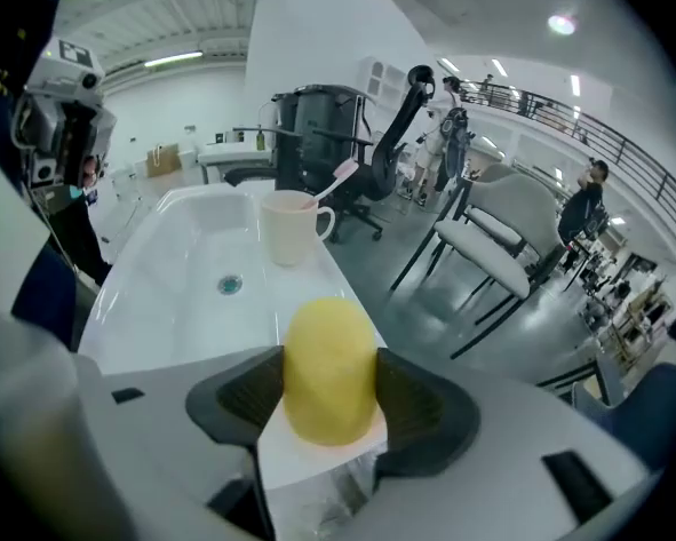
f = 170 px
> Which is more close to camera, the spot at (265,398) or the spot at (459,353)?
the spot at (265,398)
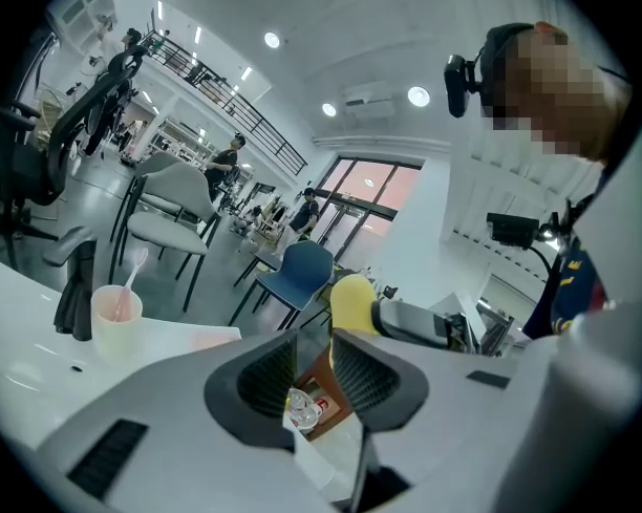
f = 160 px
> Which is more close to camera, the spot at (184,286) or the spot at (328,169)?
the spot at (184,286)
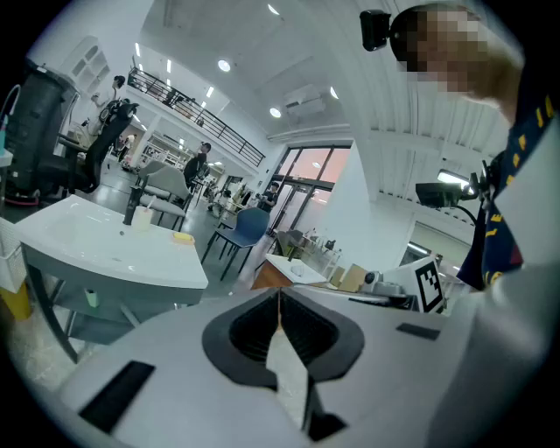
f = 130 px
> Which is more close to camera, the spot at (255,106) or the spot at (283,277)?
the spot at (283,277)
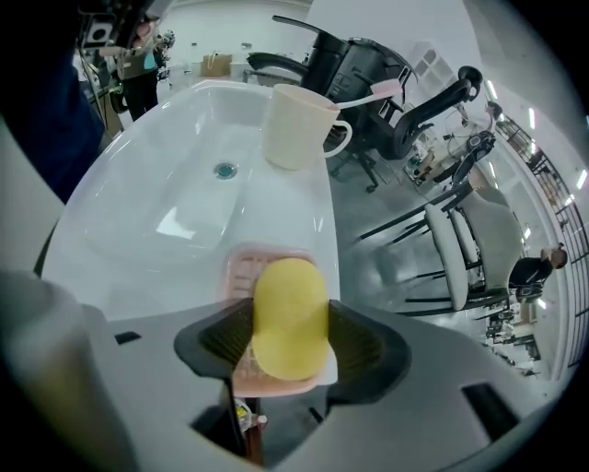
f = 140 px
> Which is more close to camera, the spot at (310,198) or the spot at (341,241)?
the spot at (310,198)
